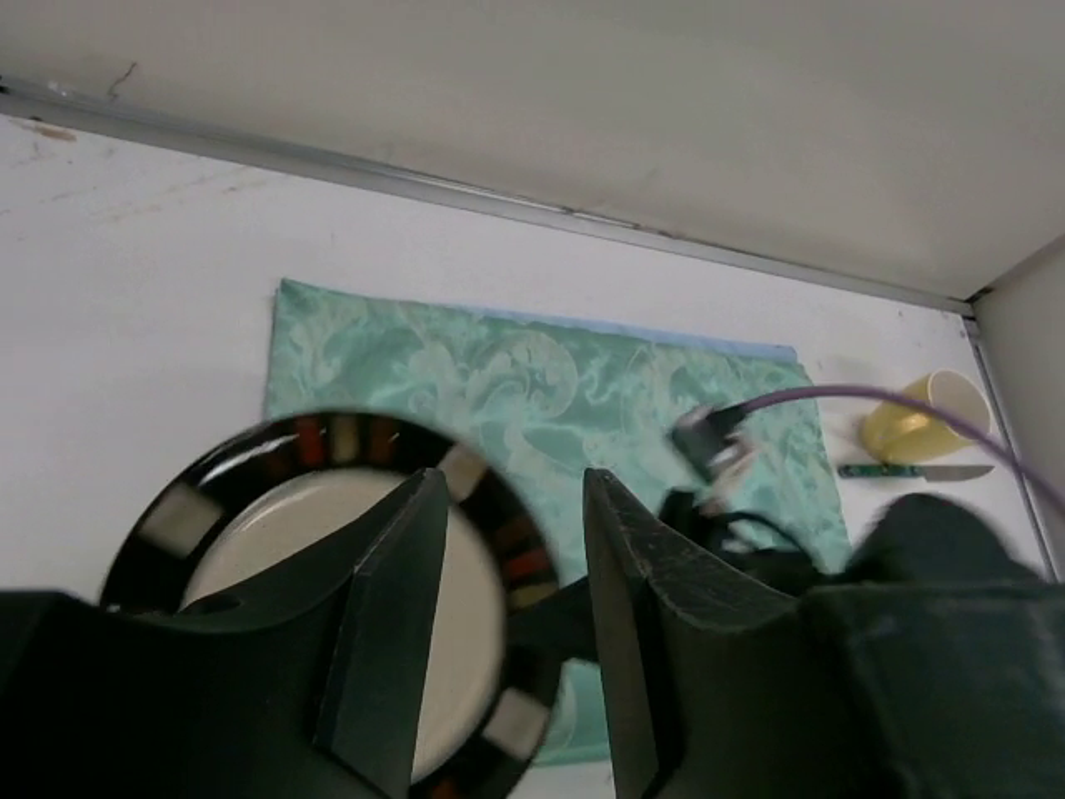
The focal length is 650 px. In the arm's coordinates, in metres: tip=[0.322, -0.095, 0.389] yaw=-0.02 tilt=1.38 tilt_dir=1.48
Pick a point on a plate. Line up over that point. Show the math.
Plate: pixel (293, 478)
Spot straight below the gripper: (363, 657)
Offset right in the picture ≈ -0.058 m
Offset up in the picture ≈ 0.071 m
Picture right, in the arm's axes = (cos(yaw), sin(yaw)) = (cos(-0.02), sin(-0.02)) = (1.000, -0.020)
Picture up, in the arm's axes = (-sin(yaw), cos(yaw)) = (0.020, 1.000)
Move = offset right · picture right + offset up · picture up = -0.058 · (1.000, -0.020) + 0.071 · (0.020, 1.000) = (-0.057, 0.072) m
Goal = tip + move = (0.322, -0.095) + (-0.057, 0.072) = (0.265, -0.023) m
Distance to move = √((-0.057)² + 0.072²) = 0.092 m
Lined up before moving (within 0.02 m)? 0.092 ≥ 0.02, so no
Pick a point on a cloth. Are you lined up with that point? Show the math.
Cloth: pixel (556, 400)
Spot straight below the gripper: (363, 657)
Offset right in the picture ≈ 0.147 m
Offset up in the picture ≈ 0.225 m
Picture right, in the arm's axes = (cos(yaw), sin(yaw)) = (cos(-0.02), sin(-0.02)) = (1.000, -0.020)
Picture up, in the arm's axes = (-sin(yaw), cos(yaw)) = (0.020, 1.000)
Move = offset right · picture right + offset up · picture up = 0.147 · (1.000, -0.020) + 0.225 · (0.020, 1.000) = (0.151, 0.222) m
Goal = tip + move = (0.322, -0.095) + (0.151, 0.222) = (0.473, 0.127) m
Distance to move = √(0.151² + 0.222²) = 0.268 m
Lined up (within 0.02 m)? 0.268 ≥ 0.02, so no
